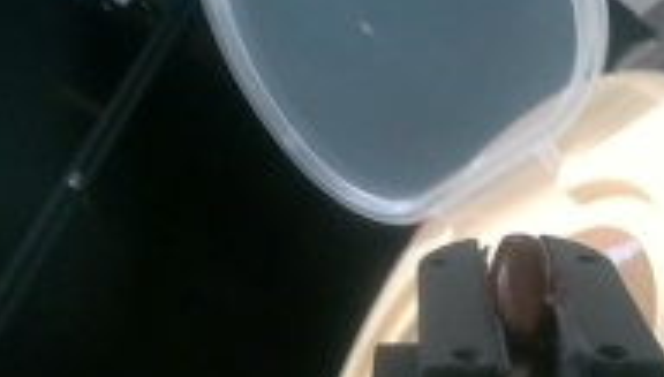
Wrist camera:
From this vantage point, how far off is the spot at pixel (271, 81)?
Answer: Roughly 287 mm.
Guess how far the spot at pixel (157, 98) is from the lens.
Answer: Approximately 1446 mm.
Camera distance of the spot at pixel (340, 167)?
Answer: The depth is 292 mm.
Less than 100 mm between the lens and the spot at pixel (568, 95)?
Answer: nope
